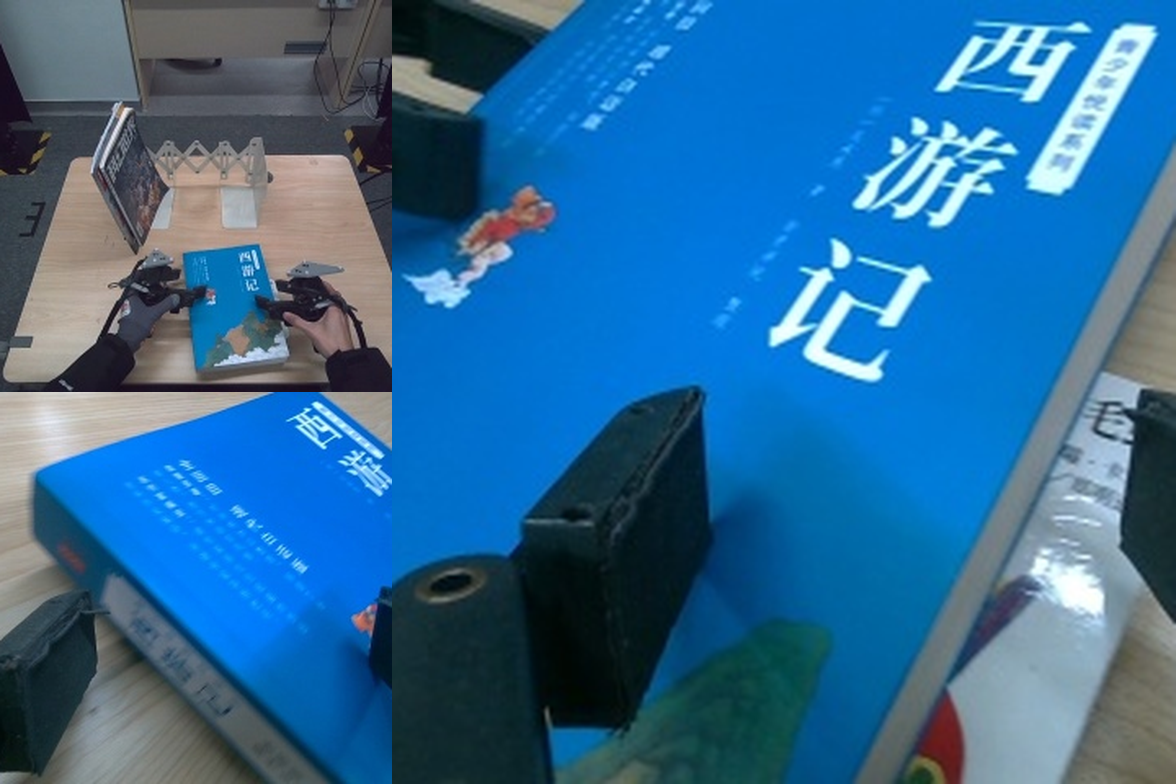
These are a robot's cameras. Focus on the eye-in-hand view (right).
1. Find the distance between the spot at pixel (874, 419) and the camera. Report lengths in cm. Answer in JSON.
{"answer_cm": 9.3}
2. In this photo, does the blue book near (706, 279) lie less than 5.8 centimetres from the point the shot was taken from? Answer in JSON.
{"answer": false}
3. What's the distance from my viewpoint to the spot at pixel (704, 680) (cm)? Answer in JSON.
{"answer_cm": 8.1}
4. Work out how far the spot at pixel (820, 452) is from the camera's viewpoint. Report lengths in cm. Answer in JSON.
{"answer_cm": 9.1}
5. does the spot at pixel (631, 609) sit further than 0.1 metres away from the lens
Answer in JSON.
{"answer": false}
